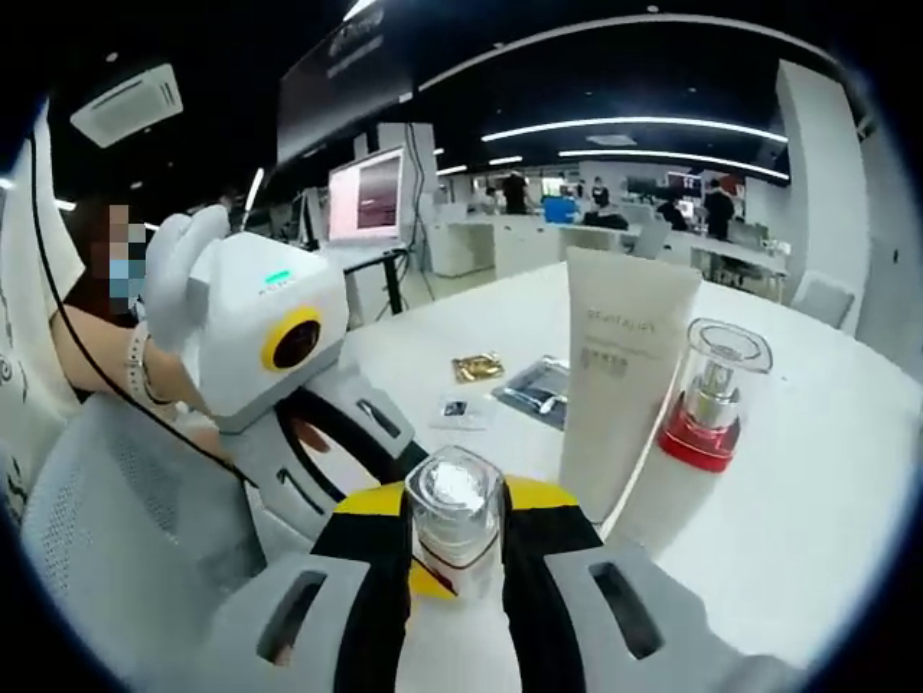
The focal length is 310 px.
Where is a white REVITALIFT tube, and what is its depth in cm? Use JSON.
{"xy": [629, 302], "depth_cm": 10.9}
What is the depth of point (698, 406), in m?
0.091
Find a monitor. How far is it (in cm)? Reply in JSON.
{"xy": [367, 184], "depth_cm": 67.3}
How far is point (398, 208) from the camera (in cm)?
62.4
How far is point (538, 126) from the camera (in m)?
3.923
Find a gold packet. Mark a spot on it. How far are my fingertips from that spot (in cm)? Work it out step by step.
Where the fingertips would meet: pixel (482, 472), depth: about 12.8 cm
Gold packet: pixel (482, 367), depth: about 41.1 cm
Ahead = object depth - fingertip depth = 41.1 - 12.8 = 28.3 cm
Right of the fingertips: about 2.3 cm
Down from the fingertips: about -2.8 cm
Straight-line distance = sqrt(ahead^2 + right^2 + down^2) = sqrt(28.3^2 + 2.3^2 + (-2.8)^2) = 28.5 cm
